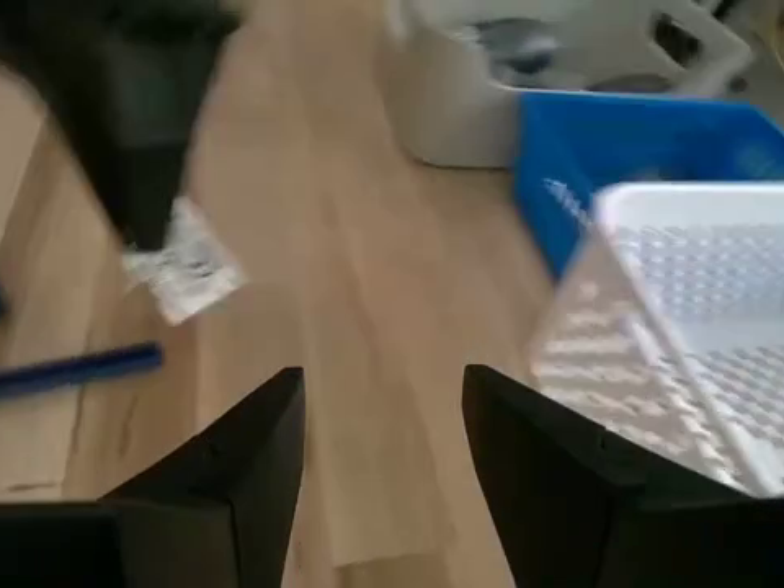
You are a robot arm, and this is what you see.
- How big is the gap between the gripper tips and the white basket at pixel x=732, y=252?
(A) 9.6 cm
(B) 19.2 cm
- B
